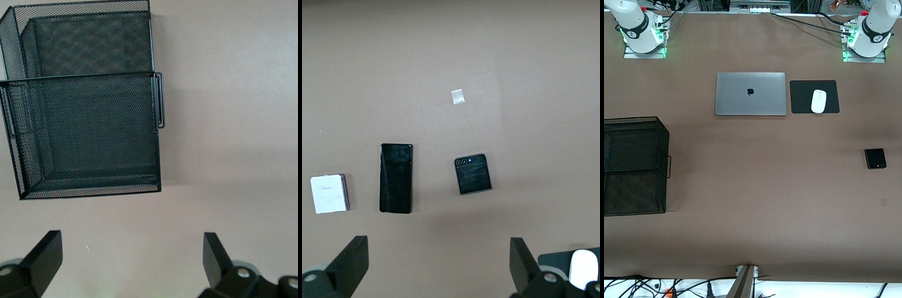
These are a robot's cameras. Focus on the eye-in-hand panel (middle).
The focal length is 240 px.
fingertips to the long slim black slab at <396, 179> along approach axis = 38 cm.
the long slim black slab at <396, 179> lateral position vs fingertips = Left 12 cm.
